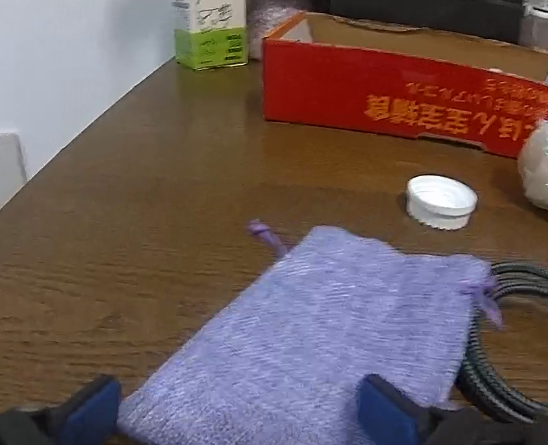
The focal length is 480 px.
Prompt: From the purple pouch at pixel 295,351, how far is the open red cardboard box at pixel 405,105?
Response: 10.3 inches

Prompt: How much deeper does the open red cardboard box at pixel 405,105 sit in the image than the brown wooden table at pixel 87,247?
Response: 5.1 inches

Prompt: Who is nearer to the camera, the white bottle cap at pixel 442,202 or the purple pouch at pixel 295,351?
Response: The purple pouch

